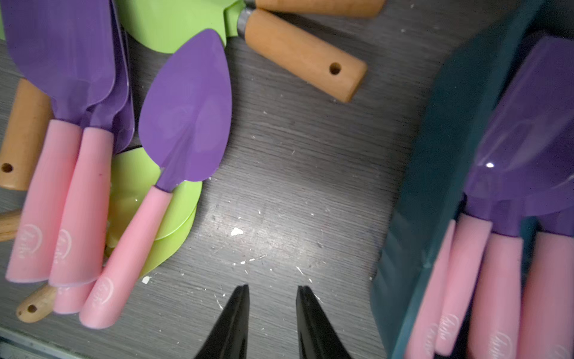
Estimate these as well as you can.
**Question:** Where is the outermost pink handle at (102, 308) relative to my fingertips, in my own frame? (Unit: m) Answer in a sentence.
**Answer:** 0.124 metres left, 0.051 metres down and 0.026 metres forward to get there.

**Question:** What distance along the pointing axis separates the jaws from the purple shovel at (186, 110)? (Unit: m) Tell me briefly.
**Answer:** 0.089 metres.

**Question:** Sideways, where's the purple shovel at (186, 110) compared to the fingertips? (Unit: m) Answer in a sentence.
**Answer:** My estimate is 0.068 metres left.

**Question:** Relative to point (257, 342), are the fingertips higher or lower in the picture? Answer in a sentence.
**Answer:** In the picture, the fingertips appear higher than point (257, 342).

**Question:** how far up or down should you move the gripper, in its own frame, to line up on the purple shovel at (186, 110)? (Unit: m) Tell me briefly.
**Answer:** Around 0.065 metres up, I think.

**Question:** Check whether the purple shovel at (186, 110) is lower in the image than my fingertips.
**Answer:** No.

